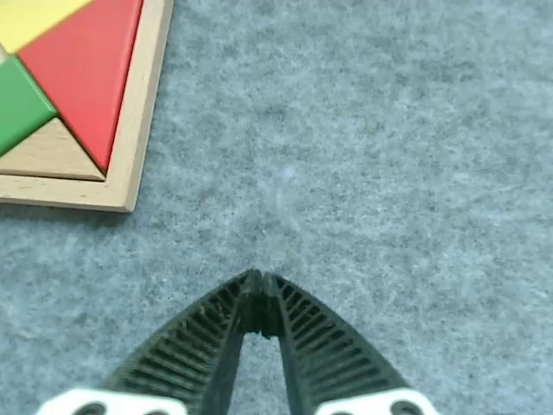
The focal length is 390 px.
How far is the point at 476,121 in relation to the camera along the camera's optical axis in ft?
0.528

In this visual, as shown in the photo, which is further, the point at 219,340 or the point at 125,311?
the point at 125,311

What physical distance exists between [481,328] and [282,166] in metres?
0.095

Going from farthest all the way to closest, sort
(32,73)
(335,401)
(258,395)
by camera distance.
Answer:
(32,73), (258,395), (335,401)

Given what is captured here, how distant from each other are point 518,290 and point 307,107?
10.8 centimetres

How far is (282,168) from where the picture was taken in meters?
0.157

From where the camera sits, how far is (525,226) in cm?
14.9

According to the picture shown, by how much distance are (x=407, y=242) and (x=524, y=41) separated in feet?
0.347

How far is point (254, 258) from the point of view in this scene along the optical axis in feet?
0.486

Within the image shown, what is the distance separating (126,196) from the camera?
14.7 cm

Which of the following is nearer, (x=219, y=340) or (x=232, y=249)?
(x=219, y=340)

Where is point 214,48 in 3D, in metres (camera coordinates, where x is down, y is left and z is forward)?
(-0.071, 0.032, 0.173)

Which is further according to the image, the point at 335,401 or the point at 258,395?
the point at 258,395

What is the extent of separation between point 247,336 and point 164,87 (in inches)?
4.31

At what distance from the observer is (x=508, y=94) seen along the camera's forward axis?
0.536 feet

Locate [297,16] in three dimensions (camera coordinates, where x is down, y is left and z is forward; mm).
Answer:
(-86, -5, 176)

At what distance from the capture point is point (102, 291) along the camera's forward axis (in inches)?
5.77

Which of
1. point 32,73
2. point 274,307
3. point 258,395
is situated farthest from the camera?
point 32,73

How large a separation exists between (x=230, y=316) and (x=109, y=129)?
97 millimetres

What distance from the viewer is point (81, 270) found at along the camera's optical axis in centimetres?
14.9

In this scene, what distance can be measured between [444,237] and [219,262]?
0.086 m

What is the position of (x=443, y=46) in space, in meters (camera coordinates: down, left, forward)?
(-0.070, -0.068, 0.170)

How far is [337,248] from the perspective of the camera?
0.149 m
